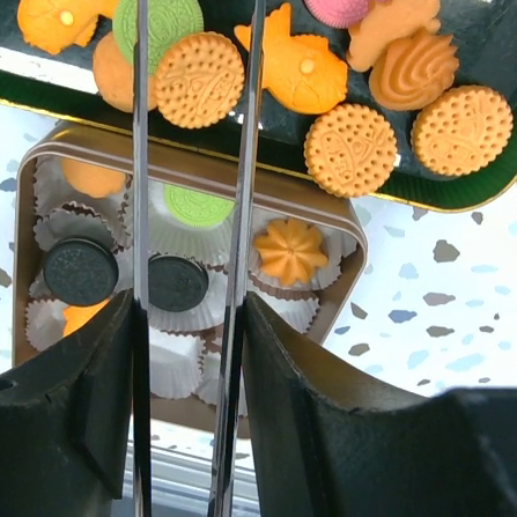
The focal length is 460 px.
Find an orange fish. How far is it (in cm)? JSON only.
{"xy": [305, 76], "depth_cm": 22.2}
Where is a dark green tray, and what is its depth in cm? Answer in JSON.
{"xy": [496, 2], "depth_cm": 21.3}
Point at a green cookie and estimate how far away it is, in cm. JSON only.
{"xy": [175, 13], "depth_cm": 21.5}
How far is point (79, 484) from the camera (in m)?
0.070
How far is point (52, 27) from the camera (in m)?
0.220
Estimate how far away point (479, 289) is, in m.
0.303
